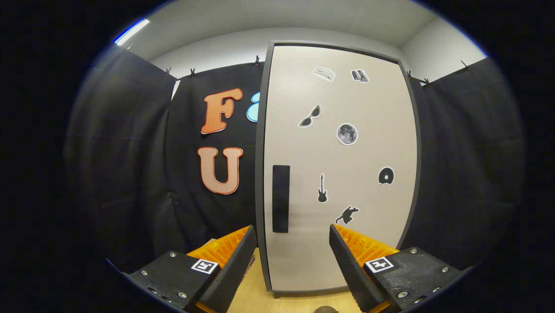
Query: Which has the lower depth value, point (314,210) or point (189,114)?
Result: point (314,210)
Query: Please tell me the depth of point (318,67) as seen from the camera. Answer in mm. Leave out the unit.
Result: 280
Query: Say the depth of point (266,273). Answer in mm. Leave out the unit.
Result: 287
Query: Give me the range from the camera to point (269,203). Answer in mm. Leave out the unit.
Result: 283
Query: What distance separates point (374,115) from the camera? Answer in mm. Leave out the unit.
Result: 266
